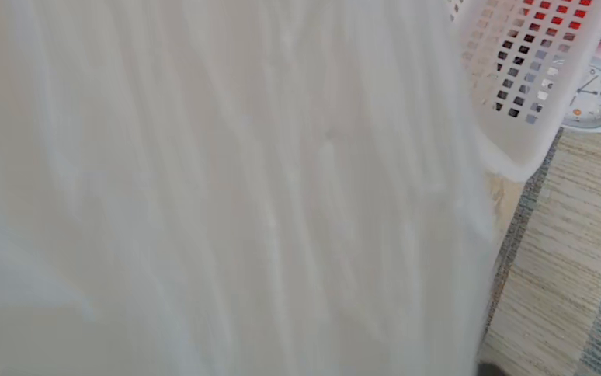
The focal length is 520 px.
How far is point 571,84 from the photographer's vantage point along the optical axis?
0.43 meters

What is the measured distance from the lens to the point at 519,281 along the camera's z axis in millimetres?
747

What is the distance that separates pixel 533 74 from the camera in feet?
1.46

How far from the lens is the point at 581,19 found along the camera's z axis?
0.43 m

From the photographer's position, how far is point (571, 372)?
0.69 meters

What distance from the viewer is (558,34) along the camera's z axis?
0.44m

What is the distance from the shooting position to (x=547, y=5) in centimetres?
45.1

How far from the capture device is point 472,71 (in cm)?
46.9
